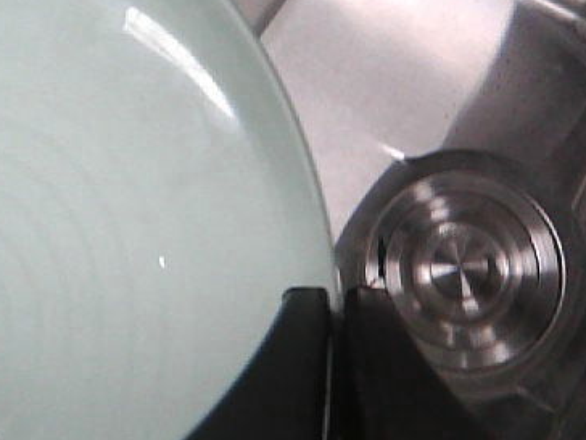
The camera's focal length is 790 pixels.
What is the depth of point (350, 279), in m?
0.435
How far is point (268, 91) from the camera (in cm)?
15.3
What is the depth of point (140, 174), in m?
0.165
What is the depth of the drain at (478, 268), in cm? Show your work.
Physical size ≈ 12.0 cm
Edge pixels: (380, 181), (550, 333)
Apparent size = √((550 − 380)² + (333 − 181)²) = 228 px
Distance = focal length × physical size ÷ apparent size = 790 × 12.0 ÷ 228 = 41.6 cm
